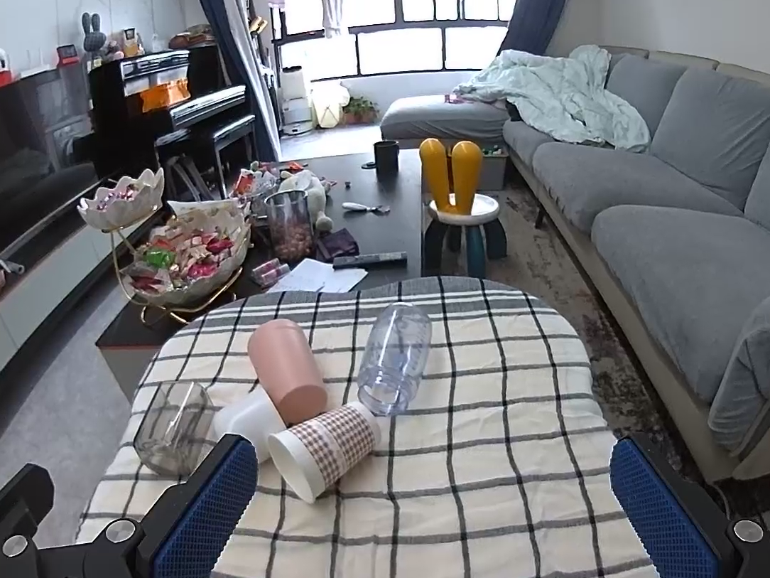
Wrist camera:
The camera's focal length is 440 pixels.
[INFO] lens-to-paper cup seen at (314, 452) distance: 34.9 cm.
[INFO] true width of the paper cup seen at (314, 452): 5.8 cm.
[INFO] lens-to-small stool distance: 159.5 cm.
